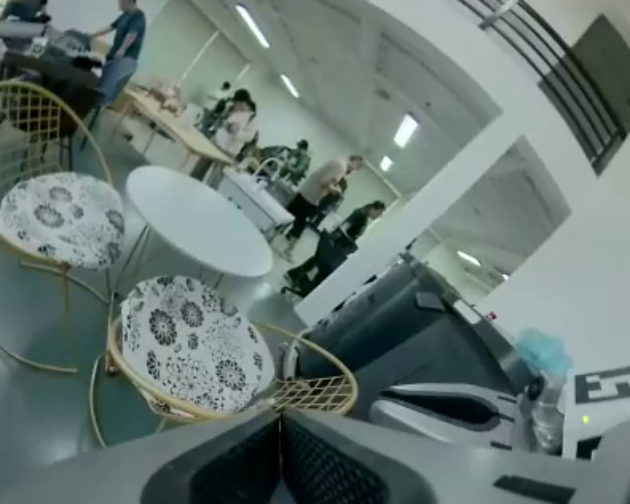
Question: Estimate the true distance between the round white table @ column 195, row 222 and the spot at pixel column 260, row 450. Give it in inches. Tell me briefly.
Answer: About 23.4 inches.

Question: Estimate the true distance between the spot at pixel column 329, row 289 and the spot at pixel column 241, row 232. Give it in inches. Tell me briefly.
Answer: About 61.2 inches.

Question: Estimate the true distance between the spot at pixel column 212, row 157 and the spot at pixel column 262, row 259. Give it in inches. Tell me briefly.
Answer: About 71.0 inches.

